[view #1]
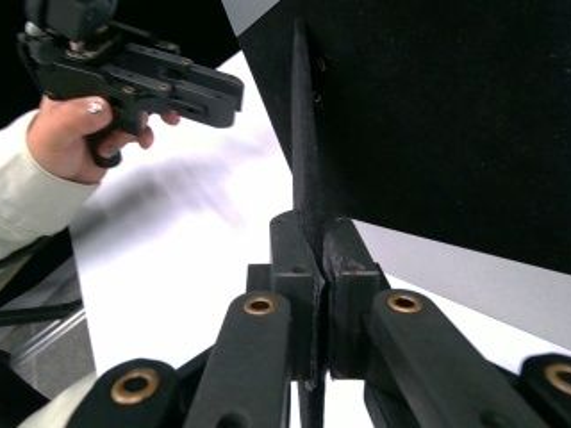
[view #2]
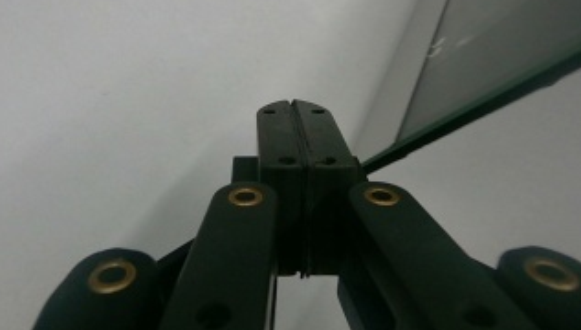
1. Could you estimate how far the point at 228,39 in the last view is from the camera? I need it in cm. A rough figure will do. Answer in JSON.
{"value_cm": 16}
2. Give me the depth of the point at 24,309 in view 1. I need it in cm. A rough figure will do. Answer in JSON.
{"value_cm": 128}
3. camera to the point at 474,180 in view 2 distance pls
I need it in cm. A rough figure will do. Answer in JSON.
{"value_cm": 16}
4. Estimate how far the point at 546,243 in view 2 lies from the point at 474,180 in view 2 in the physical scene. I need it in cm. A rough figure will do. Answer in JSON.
{"value_cm": 3}
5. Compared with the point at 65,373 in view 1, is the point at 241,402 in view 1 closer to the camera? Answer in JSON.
{"value": true}
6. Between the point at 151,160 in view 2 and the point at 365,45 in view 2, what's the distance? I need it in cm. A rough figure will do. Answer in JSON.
{"value_cm": 11}
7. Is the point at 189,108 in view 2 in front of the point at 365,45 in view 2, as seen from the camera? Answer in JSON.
{"value": true}
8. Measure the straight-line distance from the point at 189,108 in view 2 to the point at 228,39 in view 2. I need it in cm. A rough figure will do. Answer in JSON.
{"value_cm": 4}
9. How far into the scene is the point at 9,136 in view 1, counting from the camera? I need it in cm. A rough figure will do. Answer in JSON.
{"value_cm": 29}
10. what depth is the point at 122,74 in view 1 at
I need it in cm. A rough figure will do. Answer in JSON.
{"value_cm": 25}
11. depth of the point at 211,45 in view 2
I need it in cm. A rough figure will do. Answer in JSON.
{"value_cm": 16}
